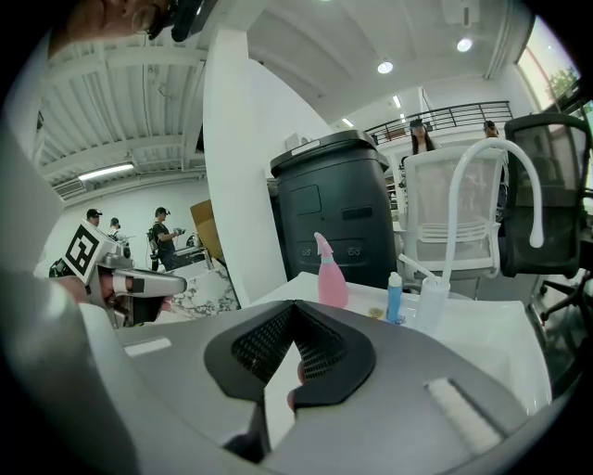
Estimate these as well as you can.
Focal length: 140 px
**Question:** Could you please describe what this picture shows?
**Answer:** A fisheye view over a gripper shows a white table with several bottles on it, with office chairs, a large dark container and people wearing caps in a bright white room beyond.

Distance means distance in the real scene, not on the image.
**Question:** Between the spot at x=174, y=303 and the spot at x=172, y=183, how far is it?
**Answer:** Straight line: 3.8m.

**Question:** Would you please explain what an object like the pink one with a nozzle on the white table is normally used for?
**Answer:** It is normally used for spraying liquid, such as a cleaning product or water.

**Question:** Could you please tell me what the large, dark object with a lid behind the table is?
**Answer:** A black plastic bin

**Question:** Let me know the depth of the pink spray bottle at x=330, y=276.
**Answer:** Its depth is about 0.3m.

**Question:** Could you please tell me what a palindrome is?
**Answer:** A palindrome is a word or phrase that reads the same forwards and backwards, such as "level".

